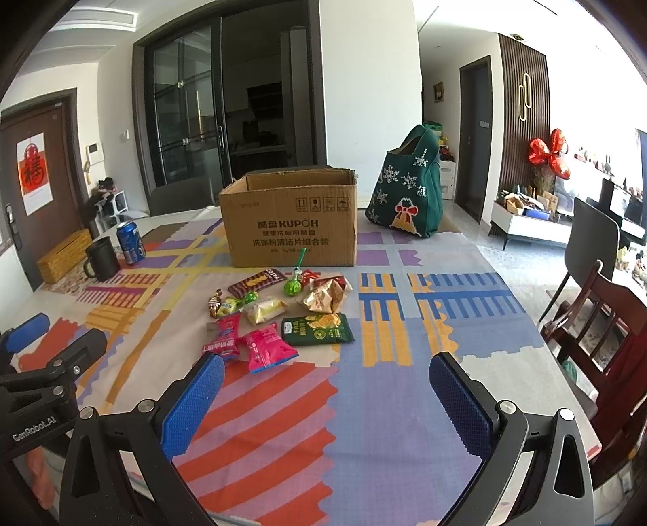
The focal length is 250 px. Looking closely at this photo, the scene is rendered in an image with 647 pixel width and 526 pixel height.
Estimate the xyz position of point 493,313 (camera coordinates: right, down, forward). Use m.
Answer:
(0.253, 0.053, 0.316)

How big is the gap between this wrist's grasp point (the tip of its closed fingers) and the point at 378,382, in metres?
0.150

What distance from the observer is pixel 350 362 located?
0.894ft

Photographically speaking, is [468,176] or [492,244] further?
[468,176]

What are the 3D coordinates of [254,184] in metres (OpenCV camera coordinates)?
(-0.158, -0.203, 0.497)

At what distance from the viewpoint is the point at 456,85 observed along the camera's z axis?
2.402m

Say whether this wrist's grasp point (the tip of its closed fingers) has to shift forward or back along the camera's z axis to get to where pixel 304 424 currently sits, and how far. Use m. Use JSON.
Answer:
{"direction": "forward", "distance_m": 0.081}

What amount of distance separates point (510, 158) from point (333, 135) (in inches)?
74.99

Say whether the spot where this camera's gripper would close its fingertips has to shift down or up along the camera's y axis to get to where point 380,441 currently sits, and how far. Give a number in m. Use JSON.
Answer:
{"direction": "down", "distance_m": 0.113}

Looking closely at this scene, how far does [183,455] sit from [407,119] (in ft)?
5.532

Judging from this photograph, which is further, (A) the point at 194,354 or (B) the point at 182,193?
(B) the point at 182,193

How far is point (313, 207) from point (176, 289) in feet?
0.966

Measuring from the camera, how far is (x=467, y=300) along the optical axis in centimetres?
34.6

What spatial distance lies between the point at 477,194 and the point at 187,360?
3.636 metres

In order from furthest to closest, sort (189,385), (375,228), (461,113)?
(461,113) > (375,228) > (189,385)

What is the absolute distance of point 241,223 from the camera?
0.401 meters

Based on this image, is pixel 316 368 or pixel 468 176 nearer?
pixel 316 368

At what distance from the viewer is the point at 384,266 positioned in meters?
0.439

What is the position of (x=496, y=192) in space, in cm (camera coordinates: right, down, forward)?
(176.5, -89.9, 204.7)

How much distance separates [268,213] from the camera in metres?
0.388

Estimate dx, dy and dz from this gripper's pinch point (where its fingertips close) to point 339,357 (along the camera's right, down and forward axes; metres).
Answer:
(0.013, 0.055, 0.151)

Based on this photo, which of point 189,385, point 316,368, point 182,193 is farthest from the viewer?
point 182,193

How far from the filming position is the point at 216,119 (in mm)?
1378

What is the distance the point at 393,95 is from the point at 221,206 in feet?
4.500

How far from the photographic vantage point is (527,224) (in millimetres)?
1756

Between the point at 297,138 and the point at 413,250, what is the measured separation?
1486 millimetres

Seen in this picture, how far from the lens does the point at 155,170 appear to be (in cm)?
158.4
